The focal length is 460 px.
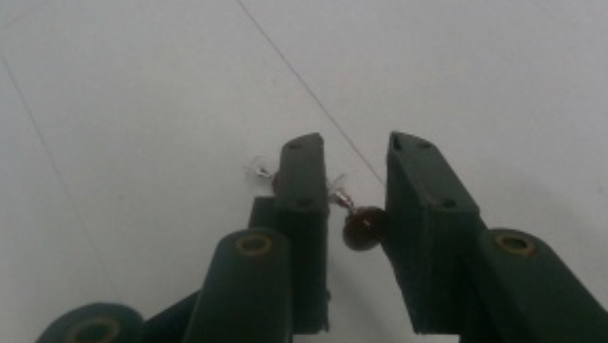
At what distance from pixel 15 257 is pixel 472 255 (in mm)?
155

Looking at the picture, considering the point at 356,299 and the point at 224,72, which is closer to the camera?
the point at 356,299

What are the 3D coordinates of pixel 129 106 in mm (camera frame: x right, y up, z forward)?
(-65, 25, 172)

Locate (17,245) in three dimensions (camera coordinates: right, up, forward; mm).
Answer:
(-99, -25, 162)

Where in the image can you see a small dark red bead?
(365,230)

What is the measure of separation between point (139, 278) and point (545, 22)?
167mm

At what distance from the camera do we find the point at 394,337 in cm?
13.7

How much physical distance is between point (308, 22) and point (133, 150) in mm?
80

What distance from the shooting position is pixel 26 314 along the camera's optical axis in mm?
154

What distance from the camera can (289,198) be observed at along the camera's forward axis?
0.259 feet

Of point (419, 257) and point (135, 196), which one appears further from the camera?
point (135, 196)

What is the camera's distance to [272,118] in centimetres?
16.3

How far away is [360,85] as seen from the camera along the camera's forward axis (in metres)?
0.162

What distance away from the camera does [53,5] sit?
7.50 inches

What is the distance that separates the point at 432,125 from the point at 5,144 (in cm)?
15.8

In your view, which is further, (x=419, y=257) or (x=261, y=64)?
(x=261, y=64)

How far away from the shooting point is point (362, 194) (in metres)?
0.148

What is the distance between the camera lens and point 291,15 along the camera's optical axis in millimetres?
174
